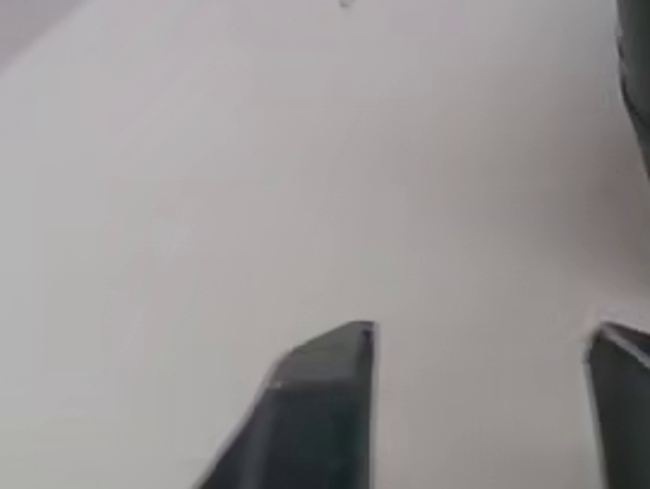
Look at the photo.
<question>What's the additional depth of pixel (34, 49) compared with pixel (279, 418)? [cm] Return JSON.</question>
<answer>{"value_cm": 20.9}</answer>
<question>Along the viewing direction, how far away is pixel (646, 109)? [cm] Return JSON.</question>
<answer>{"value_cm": 13.9}</answer>
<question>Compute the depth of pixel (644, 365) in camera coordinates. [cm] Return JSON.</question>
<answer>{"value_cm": 7.9}</answer>
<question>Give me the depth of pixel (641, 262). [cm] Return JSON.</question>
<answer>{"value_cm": 12.7}</answer>
